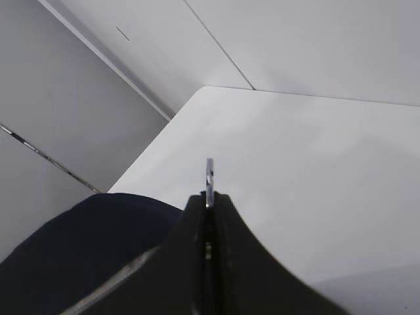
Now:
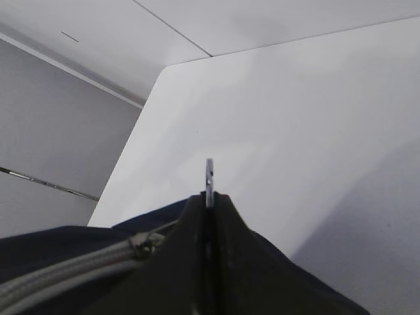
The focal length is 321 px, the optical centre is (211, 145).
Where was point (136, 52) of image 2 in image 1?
[180, 64]
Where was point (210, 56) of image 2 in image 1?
[253, 89]
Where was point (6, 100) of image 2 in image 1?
[40, 71]
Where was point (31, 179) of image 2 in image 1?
[35, 150]
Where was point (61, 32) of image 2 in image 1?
[115, 25]
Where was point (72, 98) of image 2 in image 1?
[102, 87]
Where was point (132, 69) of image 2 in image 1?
[169, 78]
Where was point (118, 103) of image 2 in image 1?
[142, 104]
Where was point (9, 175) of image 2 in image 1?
[21, 144]
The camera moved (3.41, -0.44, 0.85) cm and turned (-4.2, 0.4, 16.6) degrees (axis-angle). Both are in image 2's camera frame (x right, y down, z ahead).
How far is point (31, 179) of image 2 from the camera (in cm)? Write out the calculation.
Same point in image 1: (35, 150)
Lens distortion: small
Corrected for the turn = (35, 150) rotated by (4.2, -0.4, -16.6) degrees = (38, 177)
Parallax in x = 38 − 31 = 7 px, too small to triangulate
Estimated depth ≈ 116.5 cm
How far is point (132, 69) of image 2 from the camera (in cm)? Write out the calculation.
Same point in image 1: (169, 78)
Lens distortion: small
Corrected for the turn = (169, 78) rotated by (4.2, -0.4, -16.6) degrees = (145, 69)
Parallax in x = 145 − 132 = 13 px
Pixels from centre = 145 − 211 = -66 px
Depth = (focal length × move right − pixels from centre × move ahead) ÷ parallax = (321 × 3.41 − (-66) × 0.85) ÷ 13 = (1094.61 − (-56.1)) ÷ 13 = 1150.71 ÷ 13 = 88.5 cm
